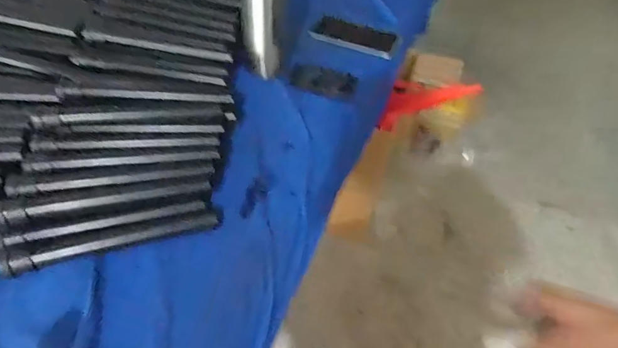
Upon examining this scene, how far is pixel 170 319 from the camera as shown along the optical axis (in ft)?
1.458

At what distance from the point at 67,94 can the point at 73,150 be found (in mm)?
89

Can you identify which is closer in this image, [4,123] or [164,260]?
[164,260]

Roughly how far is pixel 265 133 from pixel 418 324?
79.5 centimetres

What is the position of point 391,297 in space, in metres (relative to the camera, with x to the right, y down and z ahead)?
(0.222, 0.340, 1.217)

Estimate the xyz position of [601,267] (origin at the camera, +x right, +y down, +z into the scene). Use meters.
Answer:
(0.961, 0.304, 1.513)

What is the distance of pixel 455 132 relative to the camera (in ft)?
4.985

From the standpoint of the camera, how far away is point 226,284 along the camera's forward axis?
47.5 cm

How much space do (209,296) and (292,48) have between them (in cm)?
49.2

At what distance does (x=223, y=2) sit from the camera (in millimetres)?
1048

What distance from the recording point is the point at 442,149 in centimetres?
151.3

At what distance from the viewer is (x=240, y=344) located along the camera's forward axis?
0.444 meters

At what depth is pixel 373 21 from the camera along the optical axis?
0.849 meters

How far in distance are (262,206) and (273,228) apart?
35 millimetres

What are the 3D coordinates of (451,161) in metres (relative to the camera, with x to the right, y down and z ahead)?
(0.497, -0.048, 1.537)

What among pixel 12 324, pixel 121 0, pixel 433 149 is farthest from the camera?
pixel 433 149

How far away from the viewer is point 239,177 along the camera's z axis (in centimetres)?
56.3

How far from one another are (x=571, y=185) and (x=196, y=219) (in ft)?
5.385

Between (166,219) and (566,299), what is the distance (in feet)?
1.444

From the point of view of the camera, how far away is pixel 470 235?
1523 millimetres

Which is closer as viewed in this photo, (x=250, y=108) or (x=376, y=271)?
(x=250, y=108)

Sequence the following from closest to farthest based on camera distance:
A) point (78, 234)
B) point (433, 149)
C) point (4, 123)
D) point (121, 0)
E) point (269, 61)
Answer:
point (78, 234) → point (4, 123) → point (269, 61) → point (121, 0) → point (433, 149)

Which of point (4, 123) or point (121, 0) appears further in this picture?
point (121, 0)
